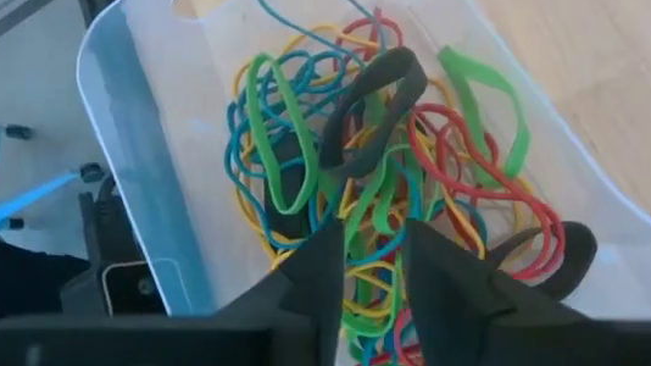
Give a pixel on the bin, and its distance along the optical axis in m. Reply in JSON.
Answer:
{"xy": [131, 140], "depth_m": 0.239}

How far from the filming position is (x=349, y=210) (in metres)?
0.15

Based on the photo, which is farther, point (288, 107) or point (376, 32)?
point (376, 32)

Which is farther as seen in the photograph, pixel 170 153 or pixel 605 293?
pixel 170 153

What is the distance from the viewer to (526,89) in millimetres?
174

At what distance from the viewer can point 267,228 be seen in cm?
17.2

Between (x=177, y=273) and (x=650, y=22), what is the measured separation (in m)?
0.24

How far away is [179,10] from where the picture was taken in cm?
24.2

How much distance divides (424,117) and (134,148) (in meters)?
0.17

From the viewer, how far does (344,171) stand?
13.9cm

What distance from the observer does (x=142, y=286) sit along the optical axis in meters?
0.18

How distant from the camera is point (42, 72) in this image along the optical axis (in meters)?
1.27

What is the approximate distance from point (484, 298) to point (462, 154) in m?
0.10

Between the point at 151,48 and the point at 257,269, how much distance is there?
15.2 cm

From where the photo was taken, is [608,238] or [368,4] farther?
[368,4]

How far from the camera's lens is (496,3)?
18.2cm

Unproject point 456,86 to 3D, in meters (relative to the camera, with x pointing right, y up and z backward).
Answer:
(0.061, 0.045, -0.182)

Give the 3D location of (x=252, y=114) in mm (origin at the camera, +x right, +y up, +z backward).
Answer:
(-31, 30, -171)
